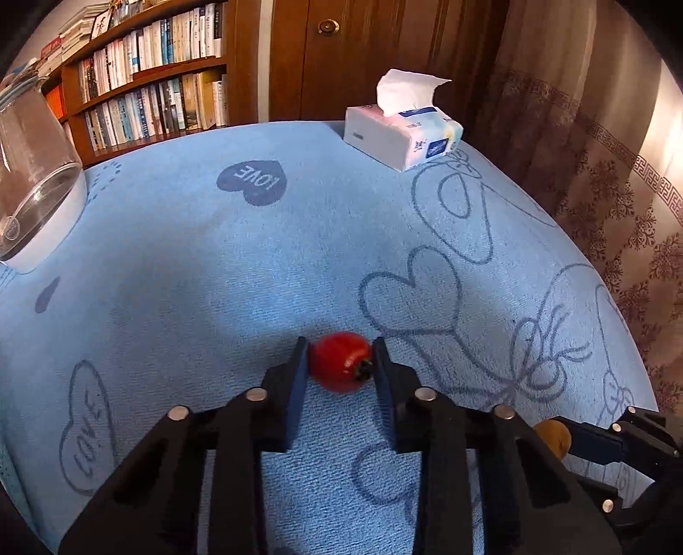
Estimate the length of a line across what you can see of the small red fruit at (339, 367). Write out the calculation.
True size ≈ 2.8 cm
Edge pixels: (337, 331), (342, 393)
Size in pixels = √((342 − 337)² + (393 − 331)²) = 62 px
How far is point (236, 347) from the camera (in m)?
0.123
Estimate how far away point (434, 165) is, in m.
0.267
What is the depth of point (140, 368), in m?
0.105
